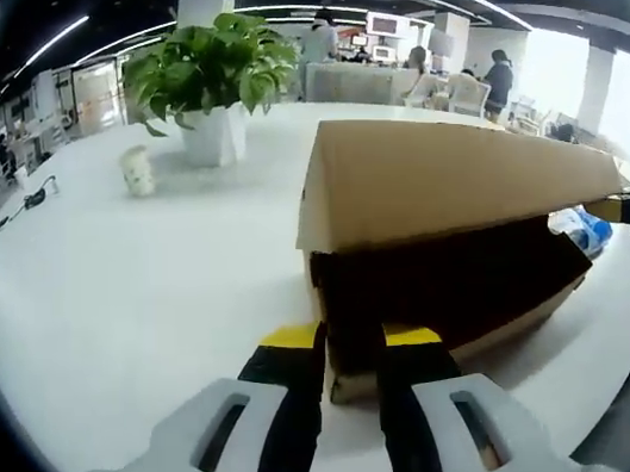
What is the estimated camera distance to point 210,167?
48.4 cm

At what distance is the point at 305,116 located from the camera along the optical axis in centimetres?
76.3

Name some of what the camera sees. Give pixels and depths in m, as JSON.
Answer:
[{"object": "potted plant", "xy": [209, 72], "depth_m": 0.334}, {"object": "small cup", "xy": [137, 169], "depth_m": 0.373}]

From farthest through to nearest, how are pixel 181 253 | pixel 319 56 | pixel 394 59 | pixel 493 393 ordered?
1. pixel 394 59
2. pixel 319 56
3. pixel 181 253
4. pixel 493 393

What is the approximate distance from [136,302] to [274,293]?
0.174m

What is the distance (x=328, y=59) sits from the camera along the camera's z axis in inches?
87.17

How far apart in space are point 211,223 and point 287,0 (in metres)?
6.651

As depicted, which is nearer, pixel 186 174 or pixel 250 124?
pixel 186 174

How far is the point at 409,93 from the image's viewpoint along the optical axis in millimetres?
2133

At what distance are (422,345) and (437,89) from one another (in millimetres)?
3352

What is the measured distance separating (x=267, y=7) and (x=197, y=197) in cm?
660.2

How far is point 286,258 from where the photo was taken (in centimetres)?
30.1

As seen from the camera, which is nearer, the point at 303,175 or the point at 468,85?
the point at 303,175

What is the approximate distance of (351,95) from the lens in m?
1.019

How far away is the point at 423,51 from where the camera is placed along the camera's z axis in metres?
1.845

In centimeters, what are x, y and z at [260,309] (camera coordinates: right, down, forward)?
(-5.7, 7.5, 24.6)

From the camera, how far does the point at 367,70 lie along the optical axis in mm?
926

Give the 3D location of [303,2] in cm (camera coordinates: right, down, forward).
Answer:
(-50.4, -549.5, 411.1)
